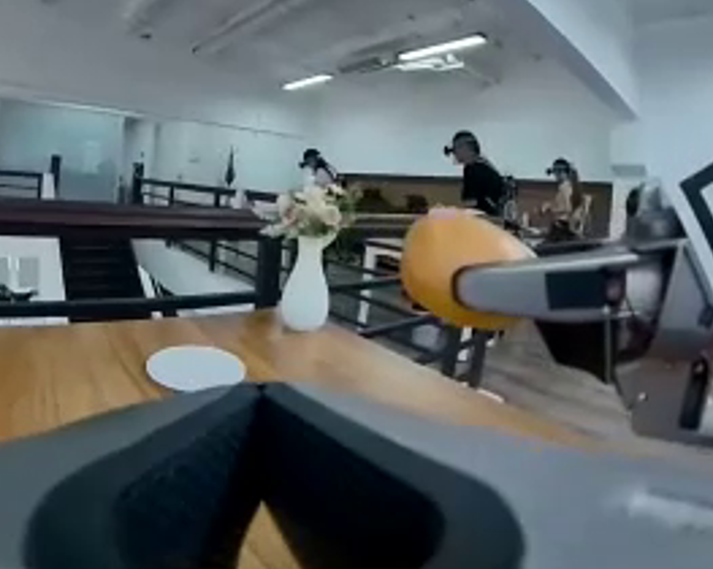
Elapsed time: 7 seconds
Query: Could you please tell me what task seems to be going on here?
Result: A robot gripper seems to be handling a rounded orange object above a wooden table.
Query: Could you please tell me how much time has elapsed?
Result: 7 seconds have elapsed.
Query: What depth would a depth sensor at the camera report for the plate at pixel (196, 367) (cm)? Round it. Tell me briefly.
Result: From the lens, the plate at pixel (196, 367) is about 66 centimetres away.
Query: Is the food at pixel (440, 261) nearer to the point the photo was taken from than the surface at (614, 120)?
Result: yes
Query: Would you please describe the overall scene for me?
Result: A wooden table stands beside dark railings in a bright indoor space, with a vase of flowers and a flat white disc on it. On the right, a grey gripper is at a rounded orange object, while dark gripper jaws fill the foreground. Several people wearing headsets are in the background.
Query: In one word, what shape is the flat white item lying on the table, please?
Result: Round
